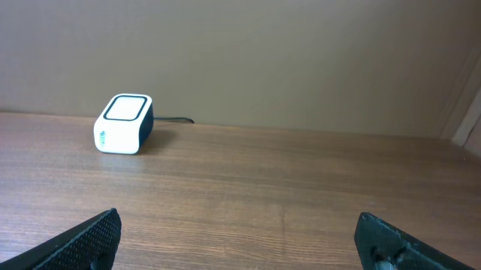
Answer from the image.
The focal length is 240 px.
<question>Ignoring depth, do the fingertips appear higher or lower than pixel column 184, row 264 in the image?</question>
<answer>In the image, the fingertips appear higher than pixel column 184, row 264.</answer>
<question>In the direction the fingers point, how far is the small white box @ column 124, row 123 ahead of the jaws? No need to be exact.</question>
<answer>The small white box @ column 124, row 123 is 0.36 meters ahead.</answer>
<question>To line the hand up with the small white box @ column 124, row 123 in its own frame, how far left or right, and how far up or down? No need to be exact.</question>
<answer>Go 0.22 meters to the left and 0.11 meters down.</answer>
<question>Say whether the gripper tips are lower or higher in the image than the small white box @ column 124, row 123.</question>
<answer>In the image, the gripper tips appear lower than the small white box @ column 124, row 123.</answer>
